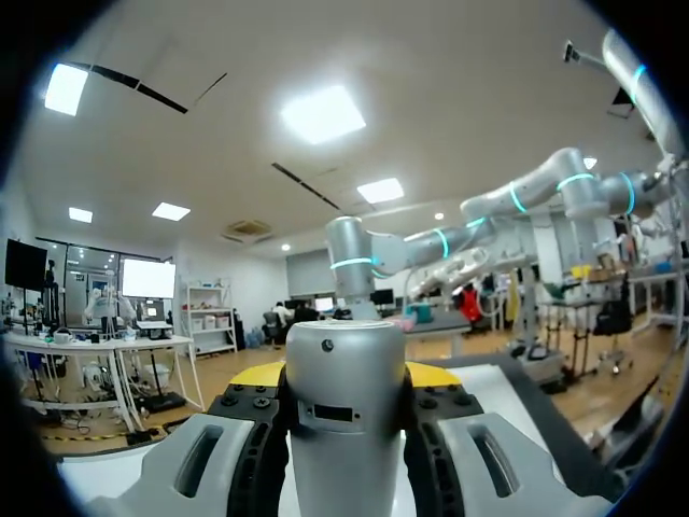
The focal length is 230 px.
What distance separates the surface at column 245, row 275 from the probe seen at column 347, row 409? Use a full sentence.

Measured in 3D, the distance from the surface at column 245, row 275 to the probe seen at column 347, row 409 is 227.2 inches.

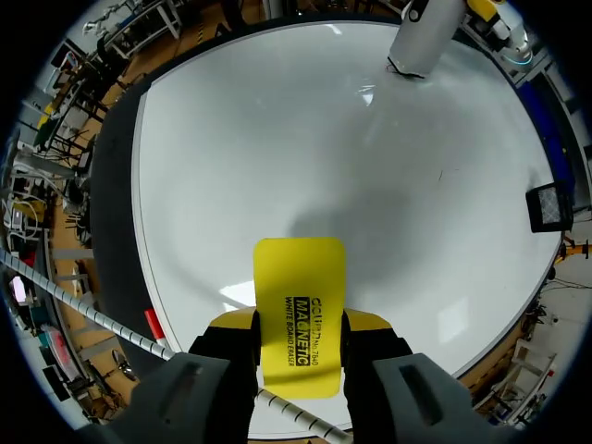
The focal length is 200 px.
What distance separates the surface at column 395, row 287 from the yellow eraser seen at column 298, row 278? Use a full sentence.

Measured in 3D, the distance from the surface at column 395, row 287 to the yellow eraser seen at column 298, row 278 is 4.4 inches.

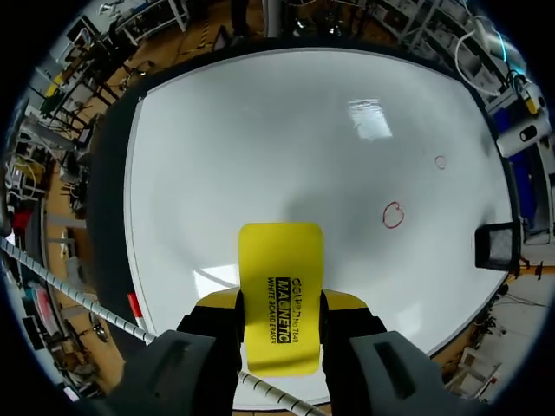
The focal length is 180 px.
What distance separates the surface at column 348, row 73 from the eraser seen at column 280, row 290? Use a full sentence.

Measured in 3D, the distance from the surface at column 348, row 73 to the eraser seen at column 280, row 290 is 12.5 inches.

